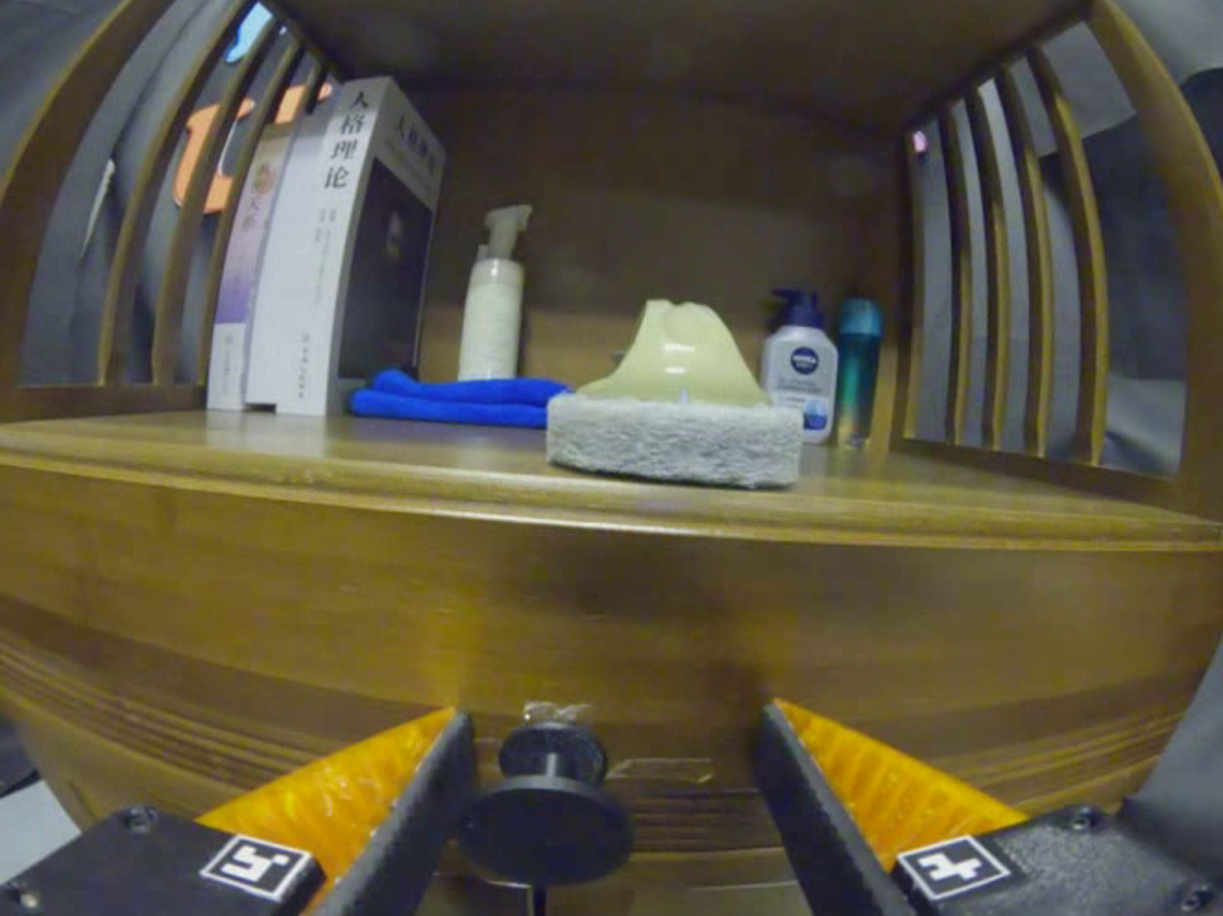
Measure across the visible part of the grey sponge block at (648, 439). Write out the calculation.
Actual size ≈ 6.9 cm
Edge pixels: (547, 433), (800, 449)
Size in pixels = √((800 − 547)² + (449 − 433)²) = 254 px
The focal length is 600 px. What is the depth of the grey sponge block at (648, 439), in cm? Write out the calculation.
Depth = focal length × actual size / size in pixels = 600 × 6.9 / 254 = 16.3 cm
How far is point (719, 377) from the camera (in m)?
0.164
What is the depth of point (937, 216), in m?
0.407
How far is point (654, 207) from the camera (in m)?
0.458
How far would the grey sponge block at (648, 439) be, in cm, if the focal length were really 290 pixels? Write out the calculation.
Depth = focal length × actual size / size in pixels = 290 × 6.9 / 254 = 7.9 cm
